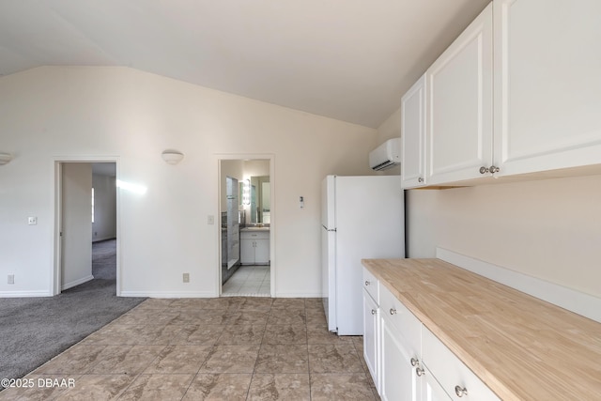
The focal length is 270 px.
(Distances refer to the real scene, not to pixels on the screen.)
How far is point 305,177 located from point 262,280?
1.95m

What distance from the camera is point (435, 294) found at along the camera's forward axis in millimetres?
1256

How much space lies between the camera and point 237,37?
7.35ft

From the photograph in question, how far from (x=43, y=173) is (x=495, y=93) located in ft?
16.5

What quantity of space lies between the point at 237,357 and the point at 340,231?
4.63ft

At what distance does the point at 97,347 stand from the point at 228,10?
10.0 ft

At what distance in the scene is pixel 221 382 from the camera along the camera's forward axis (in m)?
1.93

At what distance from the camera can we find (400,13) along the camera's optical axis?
5.05 ft

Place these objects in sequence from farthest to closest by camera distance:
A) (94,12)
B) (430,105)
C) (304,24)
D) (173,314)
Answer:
(173,314) > (94,12) > (304,24) > (430,105)

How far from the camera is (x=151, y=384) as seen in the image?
75.5 inches

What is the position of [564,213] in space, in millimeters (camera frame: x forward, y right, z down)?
(1068, 1063, 53)

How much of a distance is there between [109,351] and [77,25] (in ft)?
10.3

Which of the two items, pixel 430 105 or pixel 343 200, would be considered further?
pixel 343 200

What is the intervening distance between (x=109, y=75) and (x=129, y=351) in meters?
3.46

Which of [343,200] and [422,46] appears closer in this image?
[422,46]

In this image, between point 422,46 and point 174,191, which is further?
point 174,191

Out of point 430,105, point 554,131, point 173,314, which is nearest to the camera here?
point 554,131

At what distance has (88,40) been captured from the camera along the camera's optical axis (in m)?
2.93

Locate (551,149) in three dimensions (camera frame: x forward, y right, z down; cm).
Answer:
(78, 74, -15)

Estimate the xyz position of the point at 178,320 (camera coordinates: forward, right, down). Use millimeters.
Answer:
(2945, -1348, 1332)

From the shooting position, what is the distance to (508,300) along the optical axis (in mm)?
1177

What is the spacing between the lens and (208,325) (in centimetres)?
283

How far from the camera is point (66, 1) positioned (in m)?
2.30
